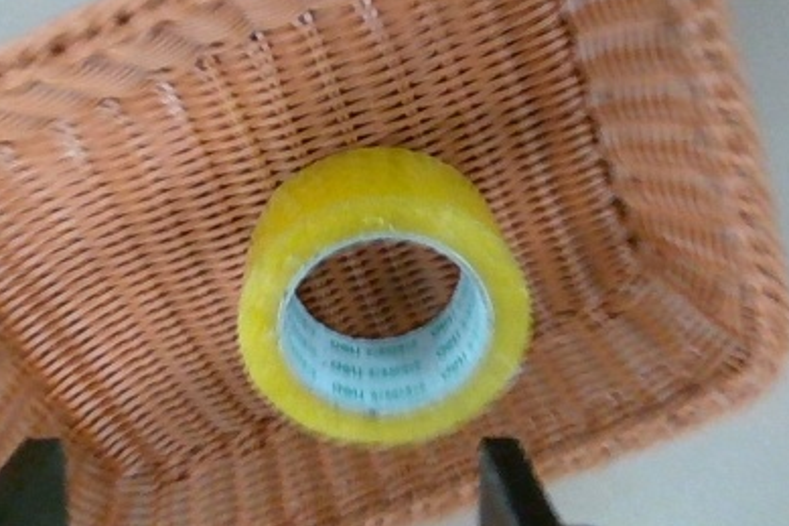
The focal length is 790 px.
the tape at (408, 388) width (real): 10.4 centimetres
